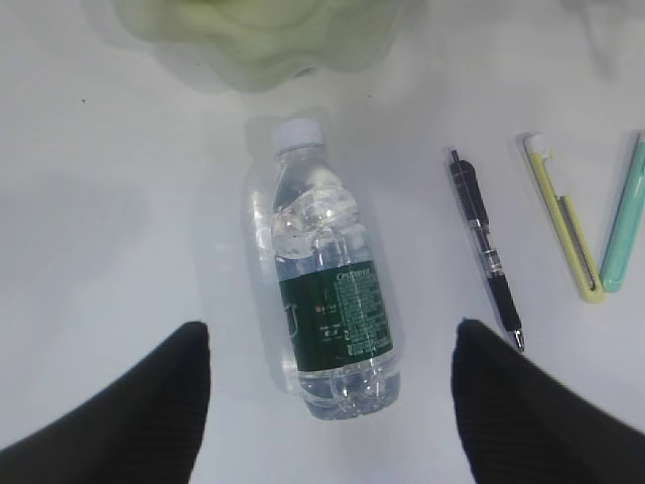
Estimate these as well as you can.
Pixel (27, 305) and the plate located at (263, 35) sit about 23.2 centimetres from each other.
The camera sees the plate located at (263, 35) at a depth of 34.9 centimetres.
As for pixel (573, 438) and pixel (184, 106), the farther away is pixel (184, 106).
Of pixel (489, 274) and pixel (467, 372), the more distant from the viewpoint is pixel (489, 274).
